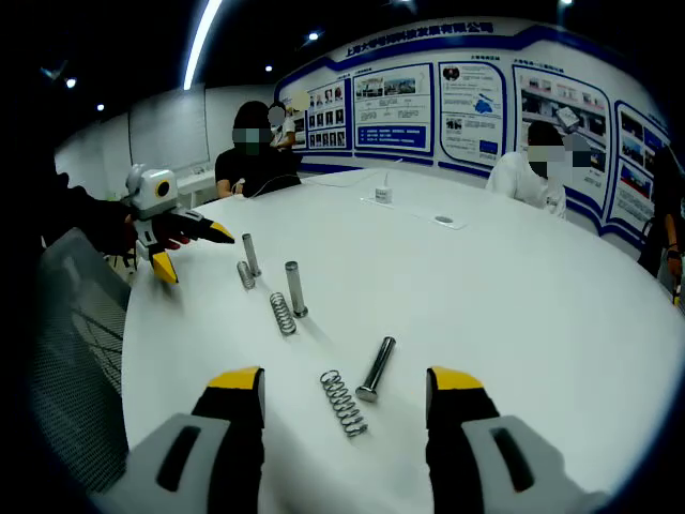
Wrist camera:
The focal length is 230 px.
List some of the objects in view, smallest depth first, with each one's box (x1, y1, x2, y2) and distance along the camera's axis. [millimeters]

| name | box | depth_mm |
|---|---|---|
| metal spring | [320, 369, 368, 438] | 133 |
| metal pin | [355, 336, 396, 403] | 134 |
| metal pin | [285, 261, 308, 318] | 190 |
| metal spring | [270, 292, 296, 335] | 204 |
| metal pin | [242, 233, 261, 276] | 255 |
| metal spring | [237, 261, 256, 289] | 270 |
| white bottle | [376, 172, 393, 203] | 527 |

